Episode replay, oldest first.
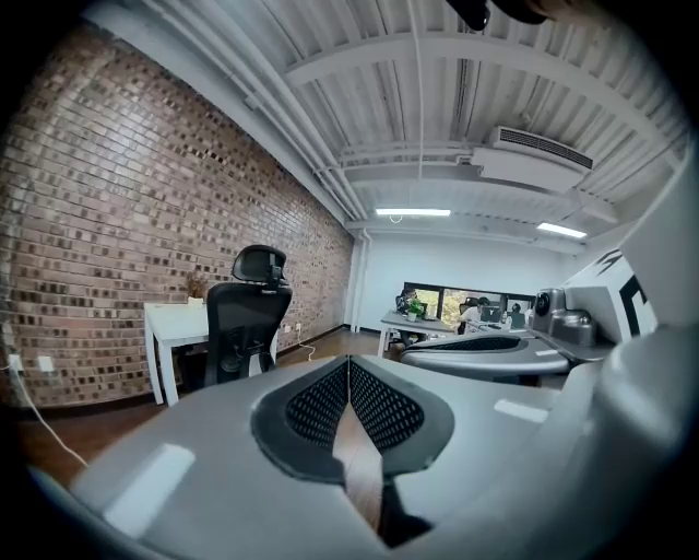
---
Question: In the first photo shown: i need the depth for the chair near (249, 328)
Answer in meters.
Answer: 0.76 m.

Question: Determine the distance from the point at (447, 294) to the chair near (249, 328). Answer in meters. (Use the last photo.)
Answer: 3.99 m.

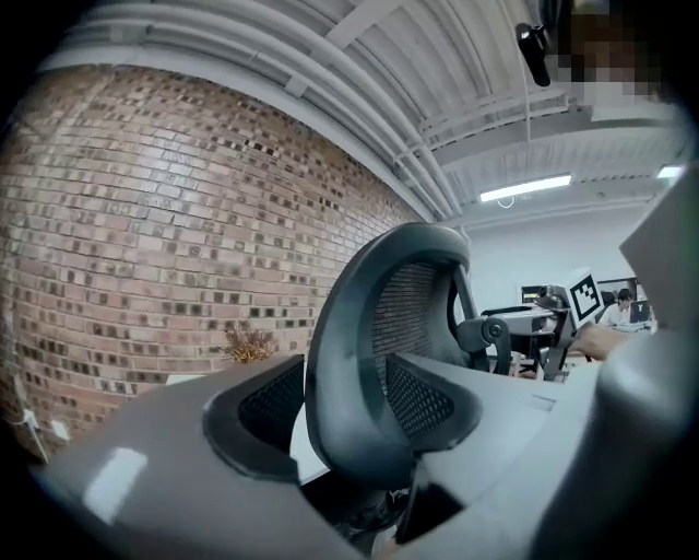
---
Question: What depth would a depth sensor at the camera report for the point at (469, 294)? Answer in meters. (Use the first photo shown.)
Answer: 3.41 m.

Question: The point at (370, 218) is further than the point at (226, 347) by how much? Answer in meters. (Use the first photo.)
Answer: 2.80 m.

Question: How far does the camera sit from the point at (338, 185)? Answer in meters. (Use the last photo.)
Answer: 1.15 m.

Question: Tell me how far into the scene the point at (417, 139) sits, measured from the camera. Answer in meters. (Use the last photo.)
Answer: 1.17 m.

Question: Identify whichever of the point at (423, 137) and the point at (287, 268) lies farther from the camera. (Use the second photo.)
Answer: The point at (423, 137).

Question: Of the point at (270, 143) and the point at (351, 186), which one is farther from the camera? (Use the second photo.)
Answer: The point at (351, 186).

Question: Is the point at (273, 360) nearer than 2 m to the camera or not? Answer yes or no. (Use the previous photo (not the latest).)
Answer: Yes.

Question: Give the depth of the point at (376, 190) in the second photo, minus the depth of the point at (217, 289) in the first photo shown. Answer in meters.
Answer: 0.95 m.

